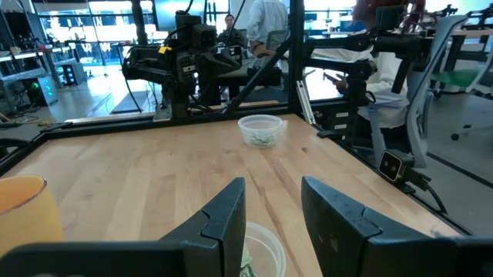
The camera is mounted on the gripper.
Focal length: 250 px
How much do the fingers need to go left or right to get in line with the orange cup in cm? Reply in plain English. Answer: It's 23.9 cm to the left.
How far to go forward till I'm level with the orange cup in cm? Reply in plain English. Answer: Around 11.7 cm forward.
